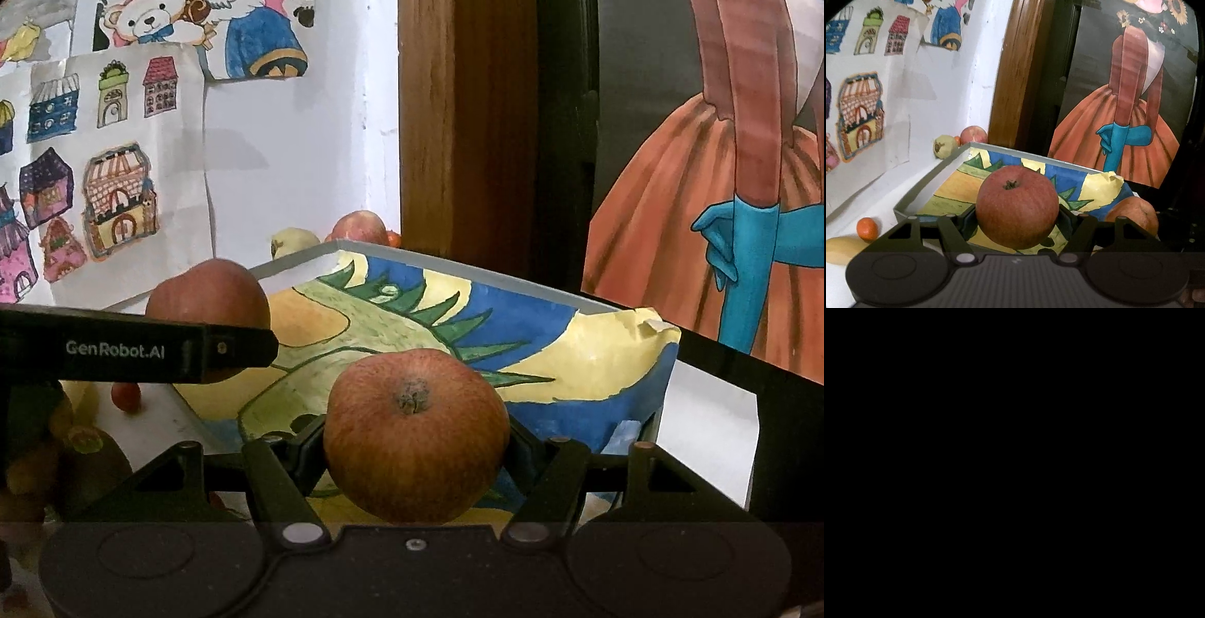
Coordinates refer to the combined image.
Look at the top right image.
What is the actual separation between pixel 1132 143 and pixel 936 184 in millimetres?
700

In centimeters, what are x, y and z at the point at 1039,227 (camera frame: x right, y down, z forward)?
(1.4, 4.1, 10.8)

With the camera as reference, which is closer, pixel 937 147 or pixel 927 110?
pixel 927 110

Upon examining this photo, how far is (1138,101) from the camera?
1.733 ft

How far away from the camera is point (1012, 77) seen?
1.305 feet

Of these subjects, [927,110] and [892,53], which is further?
[927,110]

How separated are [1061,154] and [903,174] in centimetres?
57.4

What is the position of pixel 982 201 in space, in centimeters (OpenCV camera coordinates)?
(-2.4, 2.5, 11.8)

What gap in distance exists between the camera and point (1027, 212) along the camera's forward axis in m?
0.107

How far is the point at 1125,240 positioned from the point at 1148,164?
30.42 inches

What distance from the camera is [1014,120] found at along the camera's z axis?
0.446m

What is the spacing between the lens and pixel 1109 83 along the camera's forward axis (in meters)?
0.531

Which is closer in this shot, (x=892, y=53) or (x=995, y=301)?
(x=995, y=301)

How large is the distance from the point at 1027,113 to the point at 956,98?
0.757ft

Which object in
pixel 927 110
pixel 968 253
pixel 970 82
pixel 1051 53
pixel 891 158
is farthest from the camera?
pixel 1051 53

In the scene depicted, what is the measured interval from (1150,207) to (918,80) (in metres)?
0.379

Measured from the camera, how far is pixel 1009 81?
1.325 ft

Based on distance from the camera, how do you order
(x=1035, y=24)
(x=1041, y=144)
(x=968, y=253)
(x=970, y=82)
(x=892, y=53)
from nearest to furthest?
(x=968, y=253), (x=892, y=53), (x=1035, y=24), (x=970, y=82), (x=1041, y=144)

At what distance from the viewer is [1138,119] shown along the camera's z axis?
21.90 inches

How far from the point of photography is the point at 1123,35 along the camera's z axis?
434 millimetres

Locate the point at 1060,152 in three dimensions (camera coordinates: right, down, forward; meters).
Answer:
(0.171, -0.050, 0.688)

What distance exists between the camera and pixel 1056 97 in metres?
0.599

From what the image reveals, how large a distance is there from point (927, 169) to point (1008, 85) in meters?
0.275
